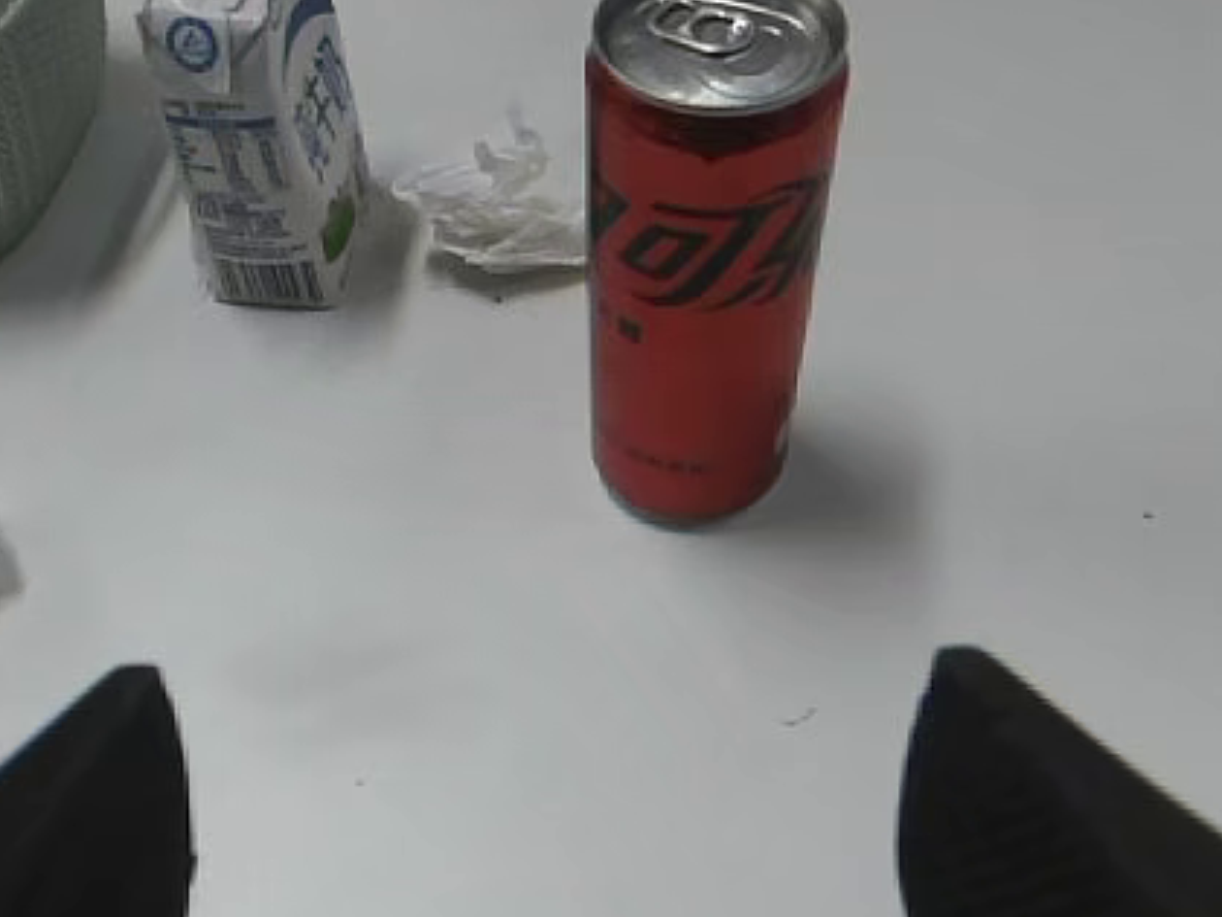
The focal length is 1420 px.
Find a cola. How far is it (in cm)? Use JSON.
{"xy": [717, 237], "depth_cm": 31.3}
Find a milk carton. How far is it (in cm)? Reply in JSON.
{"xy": [257, 106], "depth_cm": 39.1}
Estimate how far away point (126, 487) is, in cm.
41.2
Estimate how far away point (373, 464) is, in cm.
41.5
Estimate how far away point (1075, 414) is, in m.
0.42
